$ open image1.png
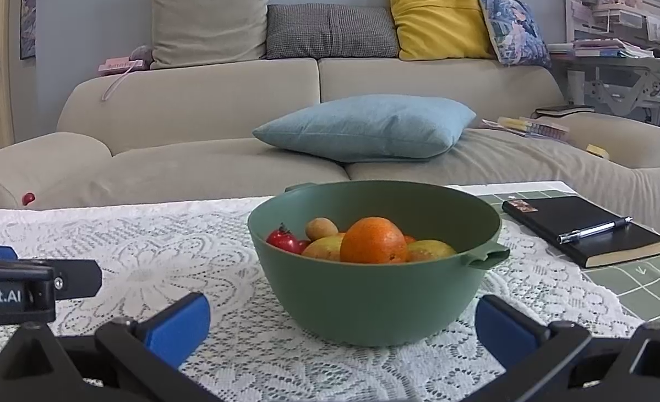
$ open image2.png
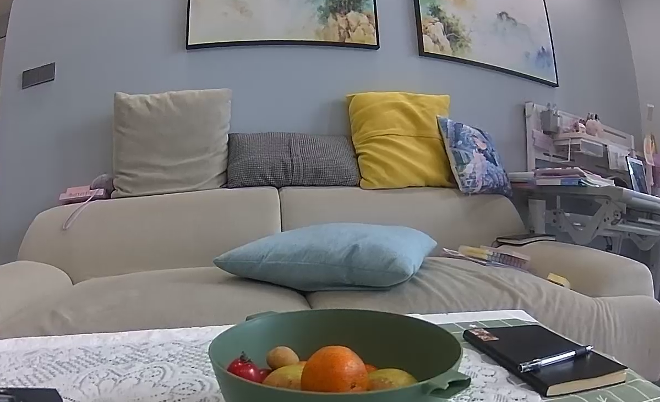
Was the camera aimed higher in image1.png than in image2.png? no
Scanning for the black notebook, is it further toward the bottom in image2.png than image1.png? yes
